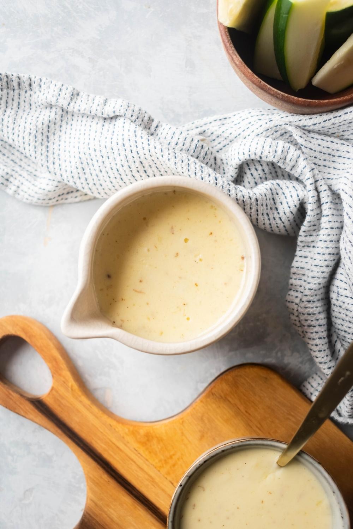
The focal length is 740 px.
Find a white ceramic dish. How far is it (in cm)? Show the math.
Pixel: (85, 292)
Opposite edges: (61, 320), (250, 224)
Size in the image = √((250 − 61)² + (320 − 224)²) = 212 px
True size ≈ 13.7 cm
Distance from the camera = focal length × true size / size in the image = 740 × 13.7 / 212 = 47.8 cm
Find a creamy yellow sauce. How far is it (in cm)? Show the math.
Pixel: (168, 266)
Opposite edges: (109, 318), (227, 214)
Size in the image = √((227 − 109)² + (318 − 214)²) = 157 px
True size ≈ 10.6 cm
Distance from the camera = focal length × true size / size in the image = 740 × 10.6 / 157 = 50.0 cm
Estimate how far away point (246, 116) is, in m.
0.538
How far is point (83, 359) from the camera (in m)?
0.571
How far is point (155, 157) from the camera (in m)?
0.522
